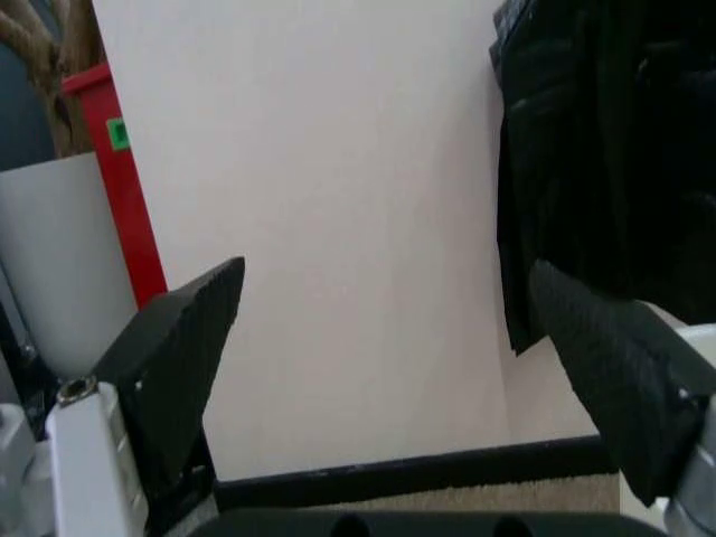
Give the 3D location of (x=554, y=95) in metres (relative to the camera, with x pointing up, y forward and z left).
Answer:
(0.145, 0.401, -0.220)

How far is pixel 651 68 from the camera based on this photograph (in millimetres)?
384

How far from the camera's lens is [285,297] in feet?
1.78

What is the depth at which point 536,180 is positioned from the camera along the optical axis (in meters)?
0.43

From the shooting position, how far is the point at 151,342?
0.265ft

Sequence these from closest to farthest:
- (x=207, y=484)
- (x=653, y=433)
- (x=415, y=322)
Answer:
(x=653, y=433) → (x=415, y=322) → (x=207, y=484)

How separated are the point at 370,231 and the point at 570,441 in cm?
40.2

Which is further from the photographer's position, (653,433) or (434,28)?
(434,28)

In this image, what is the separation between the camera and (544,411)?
1.836 ft

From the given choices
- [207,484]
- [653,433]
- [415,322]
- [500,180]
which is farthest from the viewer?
[207,484]

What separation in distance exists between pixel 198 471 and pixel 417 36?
67.1cm

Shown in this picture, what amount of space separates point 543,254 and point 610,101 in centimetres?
14.4

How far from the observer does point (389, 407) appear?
22.68 inches

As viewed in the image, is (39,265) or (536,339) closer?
(536,339)

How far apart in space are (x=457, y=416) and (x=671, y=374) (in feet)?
1.75

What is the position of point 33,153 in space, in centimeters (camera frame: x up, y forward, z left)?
(19.8, 82.2, 73.7)

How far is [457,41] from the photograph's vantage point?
17.41 inches

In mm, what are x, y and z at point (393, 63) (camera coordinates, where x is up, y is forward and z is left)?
(194, 453, -47)

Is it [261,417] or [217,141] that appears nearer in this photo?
[217,141]

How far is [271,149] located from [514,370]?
429 mm

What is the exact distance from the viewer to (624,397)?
82 mm

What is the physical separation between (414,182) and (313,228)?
14.7 centimetres

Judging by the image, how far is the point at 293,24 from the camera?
0.45 m
